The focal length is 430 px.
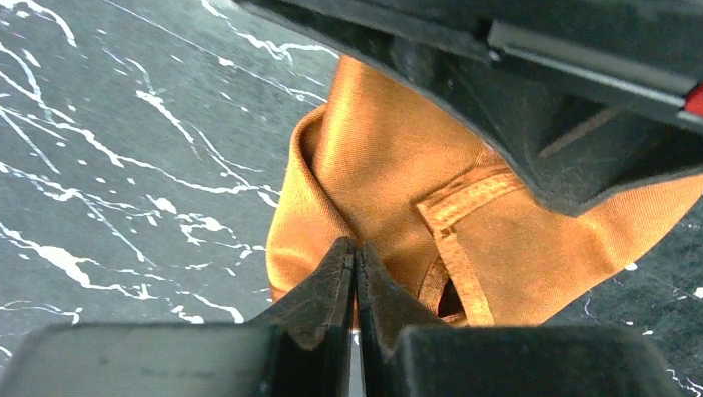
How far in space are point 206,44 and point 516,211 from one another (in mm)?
126

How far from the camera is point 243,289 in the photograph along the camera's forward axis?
0.651 ft

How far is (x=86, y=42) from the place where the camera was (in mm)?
168

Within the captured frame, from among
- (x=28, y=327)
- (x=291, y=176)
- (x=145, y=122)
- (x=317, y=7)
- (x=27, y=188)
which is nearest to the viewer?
(x=317, y=7)

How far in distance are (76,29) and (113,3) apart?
0.020m

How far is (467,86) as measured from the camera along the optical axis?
0.102m

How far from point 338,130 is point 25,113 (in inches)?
5.52

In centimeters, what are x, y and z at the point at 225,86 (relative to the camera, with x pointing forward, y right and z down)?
(16.4, -4.7, -4.2)

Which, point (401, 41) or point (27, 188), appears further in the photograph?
point (27, 188)

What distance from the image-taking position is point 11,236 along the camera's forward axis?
21.1cm

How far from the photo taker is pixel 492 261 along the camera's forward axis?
0.475ft

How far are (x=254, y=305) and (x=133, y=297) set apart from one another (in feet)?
0.206

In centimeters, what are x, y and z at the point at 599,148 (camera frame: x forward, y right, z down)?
(10.4, 6.1, -1.2)

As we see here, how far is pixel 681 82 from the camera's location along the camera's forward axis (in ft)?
0.188

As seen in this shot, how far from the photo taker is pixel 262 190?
178mm

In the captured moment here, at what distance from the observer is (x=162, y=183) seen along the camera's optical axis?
185mm

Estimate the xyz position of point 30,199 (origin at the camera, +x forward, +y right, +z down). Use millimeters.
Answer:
(201, -148, 0)

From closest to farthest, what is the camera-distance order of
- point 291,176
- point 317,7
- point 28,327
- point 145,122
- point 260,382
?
1. point 260,382
2. point 317,7
3. point 291,176
4. point 145,122
5. point 28,327

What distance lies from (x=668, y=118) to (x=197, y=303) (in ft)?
0.645

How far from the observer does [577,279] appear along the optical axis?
0.144m

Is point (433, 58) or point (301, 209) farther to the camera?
point (301, 209)

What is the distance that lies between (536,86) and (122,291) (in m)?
0.204

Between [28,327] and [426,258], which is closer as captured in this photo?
[426,258]
